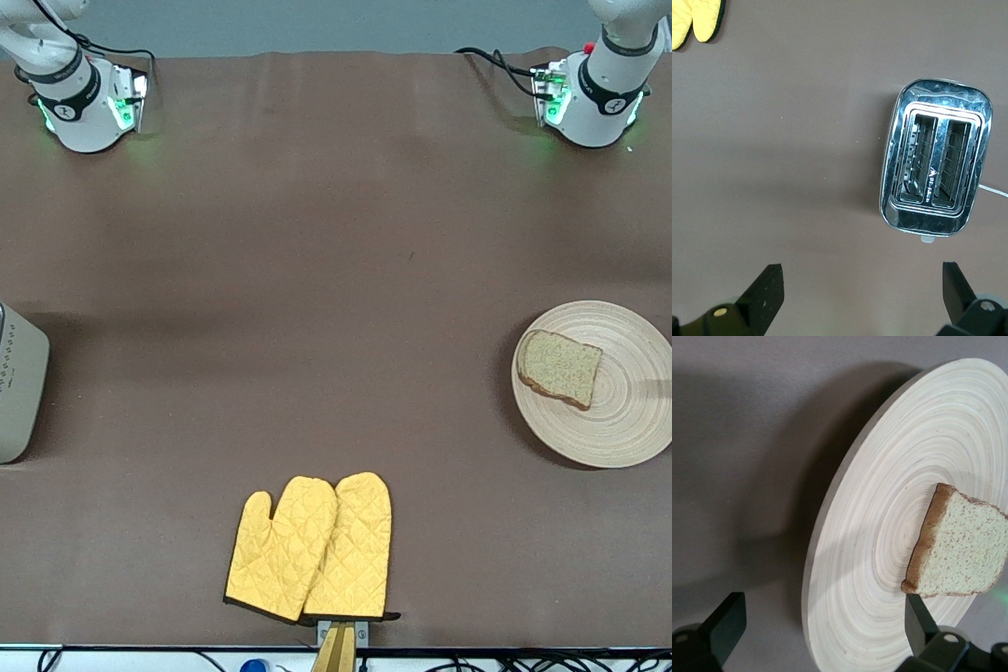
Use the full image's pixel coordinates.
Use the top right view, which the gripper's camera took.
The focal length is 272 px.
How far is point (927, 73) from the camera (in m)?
0.58
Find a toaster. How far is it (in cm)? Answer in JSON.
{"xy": [936, 164], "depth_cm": 42.7}
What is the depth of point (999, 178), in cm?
61.2
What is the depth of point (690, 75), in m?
0.58
